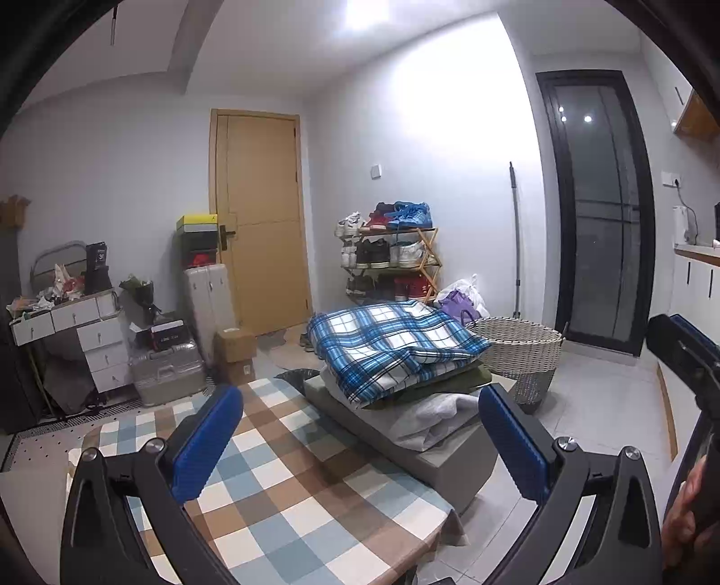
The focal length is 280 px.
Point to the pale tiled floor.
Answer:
[598, 405]

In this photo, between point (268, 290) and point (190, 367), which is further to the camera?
point (268, 290)

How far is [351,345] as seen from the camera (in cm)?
49.7

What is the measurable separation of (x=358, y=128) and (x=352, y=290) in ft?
4.273

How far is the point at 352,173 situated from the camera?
6.569 feet

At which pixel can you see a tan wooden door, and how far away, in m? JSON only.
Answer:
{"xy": [260, 216], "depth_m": 2.281}

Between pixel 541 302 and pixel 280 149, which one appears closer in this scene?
pixel 541 302

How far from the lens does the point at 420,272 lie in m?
1.536

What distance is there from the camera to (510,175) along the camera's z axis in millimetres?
1076

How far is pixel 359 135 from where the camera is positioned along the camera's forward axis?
1832mm

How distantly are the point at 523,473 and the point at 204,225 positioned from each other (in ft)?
6.770

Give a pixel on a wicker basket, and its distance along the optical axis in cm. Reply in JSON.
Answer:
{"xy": [517, 346], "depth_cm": 87.7}

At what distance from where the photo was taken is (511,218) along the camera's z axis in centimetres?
114.1

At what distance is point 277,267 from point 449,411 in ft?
7.693

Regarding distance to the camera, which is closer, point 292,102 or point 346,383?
point 346,383

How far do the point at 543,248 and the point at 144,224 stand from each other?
2.619 metres

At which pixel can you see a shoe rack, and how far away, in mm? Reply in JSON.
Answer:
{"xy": [390, 256], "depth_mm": 1605}

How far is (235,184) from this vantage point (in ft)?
6.745

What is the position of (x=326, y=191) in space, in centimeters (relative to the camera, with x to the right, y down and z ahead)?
(-28.1, -107.3, 232.7)

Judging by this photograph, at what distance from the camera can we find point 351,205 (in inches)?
82.13

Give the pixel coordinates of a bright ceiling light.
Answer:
(364, 14)

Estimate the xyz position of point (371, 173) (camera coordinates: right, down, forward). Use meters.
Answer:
(0.109, -1.005, 1.836)

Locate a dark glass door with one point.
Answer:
[596,211]
